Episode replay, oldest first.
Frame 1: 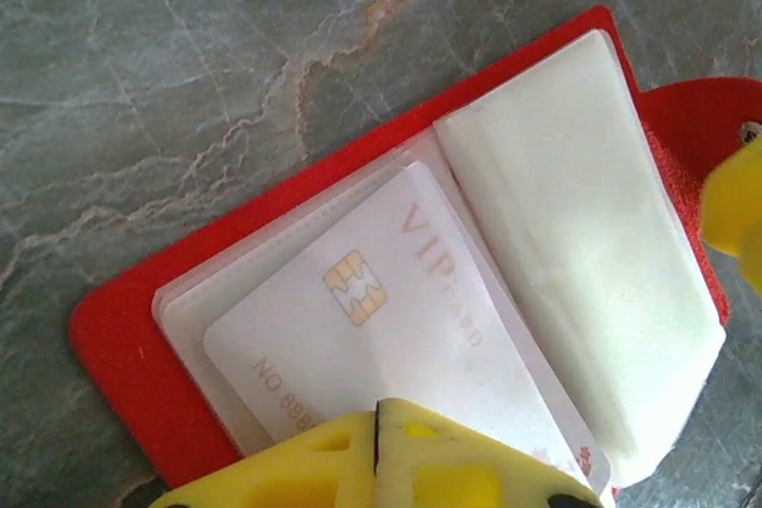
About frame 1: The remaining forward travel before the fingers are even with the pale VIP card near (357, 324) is 11 mm.
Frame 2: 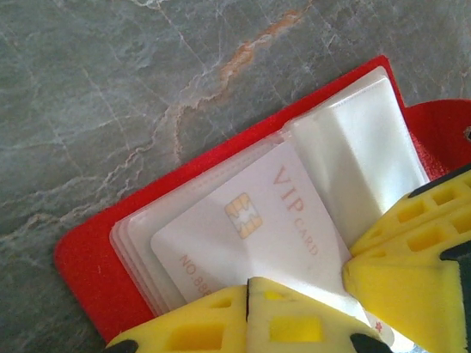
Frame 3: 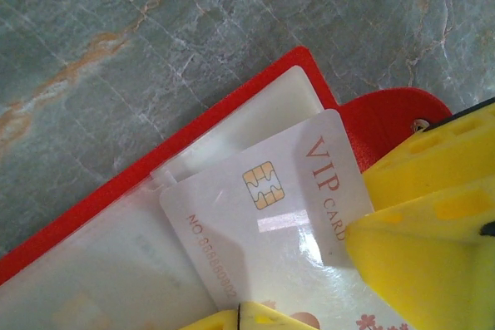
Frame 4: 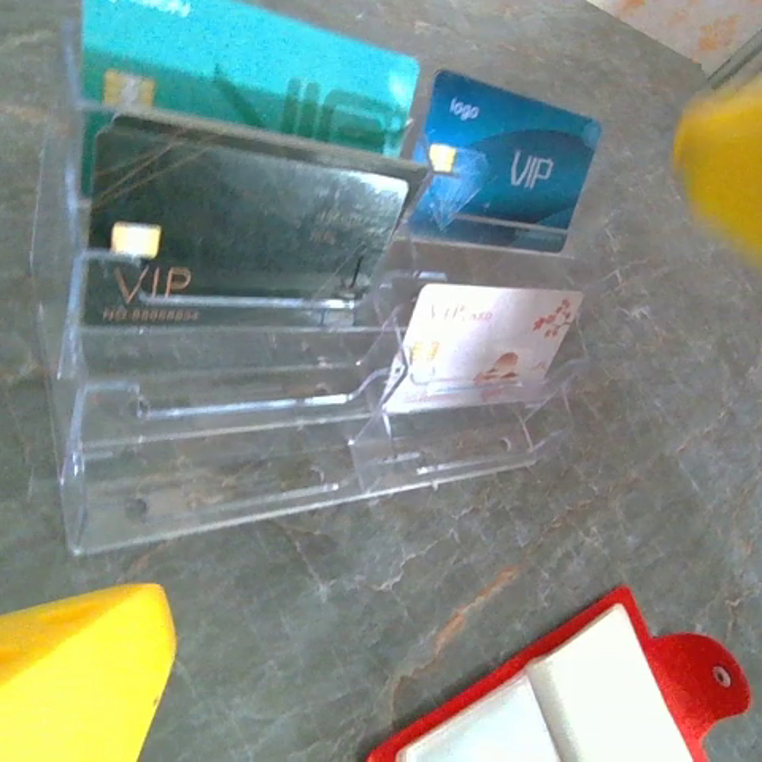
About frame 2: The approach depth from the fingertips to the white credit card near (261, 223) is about 16 mm.
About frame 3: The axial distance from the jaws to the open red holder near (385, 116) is 68 mm.
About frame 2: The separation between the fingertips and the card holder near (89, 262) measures 43 mm.
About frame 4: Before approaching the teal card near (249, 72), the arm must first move 59 mm to the left and 74 mm up.
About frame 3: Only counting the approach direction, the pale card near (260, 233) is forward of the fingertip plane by 8 mm.
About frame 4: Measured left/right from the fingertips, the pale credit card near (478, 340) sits 3 mm to the right.
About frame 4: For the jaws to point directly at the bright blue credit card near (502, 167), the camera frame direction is up.
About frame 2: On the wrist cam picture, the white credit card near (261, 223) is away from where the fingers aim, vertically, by 14 mm up.
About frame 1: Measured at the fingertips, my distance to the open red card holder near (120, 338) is 44 mm.
